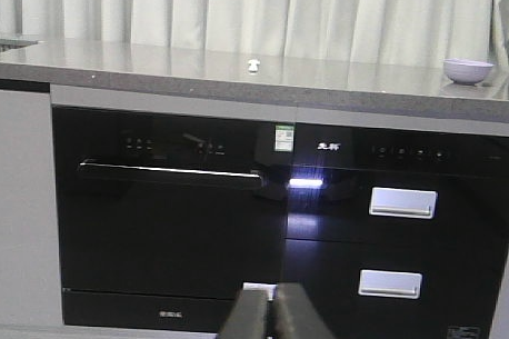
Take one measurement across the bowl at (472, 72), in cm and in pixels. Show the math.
Physical span ≈ 11.3 cm
Edges: (444, 70), (488, 74)
Span in the image = √((488 − 444)² + (74 − 70)²) = 44 px
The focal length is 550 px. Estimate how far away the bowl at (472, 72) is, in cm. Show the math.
Depth = focal length × physical span ÷ span in the image = 550 × 11.3 ÷ 44 = 141.2 cm
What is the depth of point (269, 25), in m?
1.863
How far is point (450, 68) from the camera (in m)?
1.511
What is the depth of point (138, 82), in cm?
129.6
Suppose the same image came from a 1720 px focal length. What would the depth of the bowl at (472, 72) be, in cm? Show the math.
Depth = focal length × physical span ÷ span in the image = 1720 × 11.3 ÷ 44 = 441.7 cm
